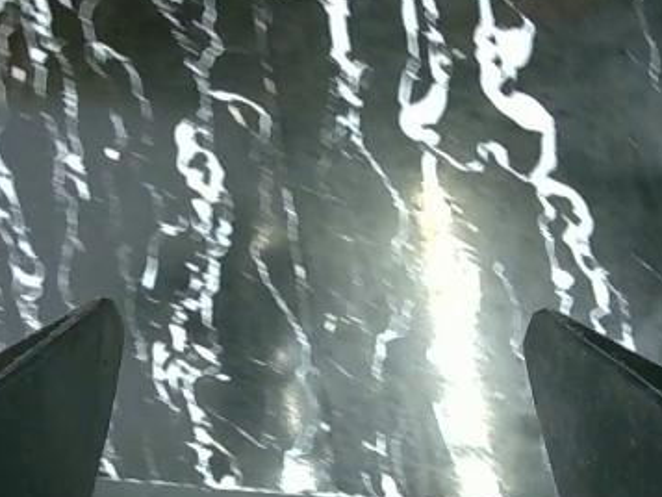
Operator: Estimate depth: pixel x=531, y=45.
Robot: About 11.6 inches.
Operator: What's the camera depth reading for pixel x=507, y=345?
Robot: Around 12.5 inches.
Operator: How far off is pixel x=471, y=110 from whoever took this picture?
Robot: About 12.2 inches from the camera.
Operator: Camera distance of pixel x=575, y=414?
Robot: 4.8 inches from the camera.
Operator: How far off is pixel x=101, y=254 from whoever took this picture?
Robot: 16.9 inches or so.
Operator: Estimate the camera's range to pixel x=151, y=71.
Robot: That's 15.4 inches.
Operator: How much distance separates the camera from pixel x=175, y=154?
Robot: Around 15.4 inches.
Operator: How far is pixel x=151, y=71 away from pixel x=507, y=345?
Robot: 9.2 inches or so.
